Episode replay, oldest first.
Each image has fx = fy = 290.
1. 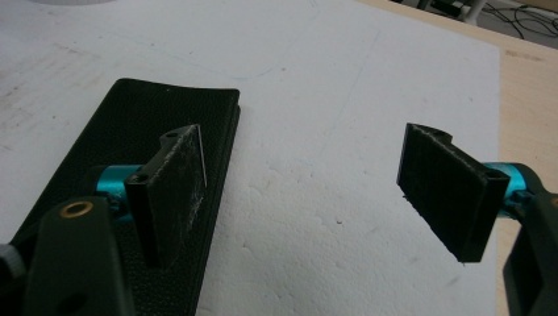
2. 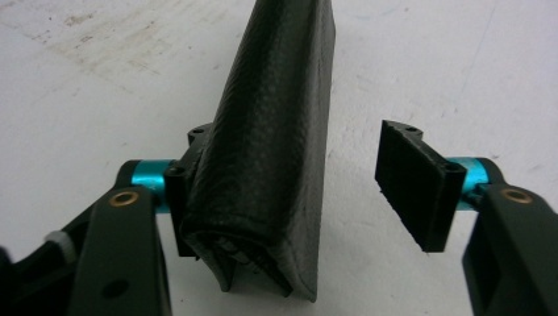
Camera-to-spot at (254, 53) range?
9.2 cm
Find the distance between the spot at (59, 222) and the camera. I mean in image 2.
14.1 cm
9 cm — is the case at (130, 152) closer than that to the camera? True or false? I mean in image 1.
false
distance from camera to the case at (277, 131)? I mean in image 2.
7.7 cm
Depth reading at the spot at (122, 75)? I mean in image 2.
19.7 cm
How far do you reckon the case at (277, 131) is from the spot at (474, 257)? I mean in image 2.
5.9 cm
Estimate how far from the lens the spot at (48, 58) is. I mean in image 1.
24.2 cm
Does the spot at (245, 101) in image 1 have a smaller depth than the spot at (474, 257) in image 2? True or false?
false
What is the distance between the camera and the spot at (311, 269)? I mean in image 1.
15.5 cm
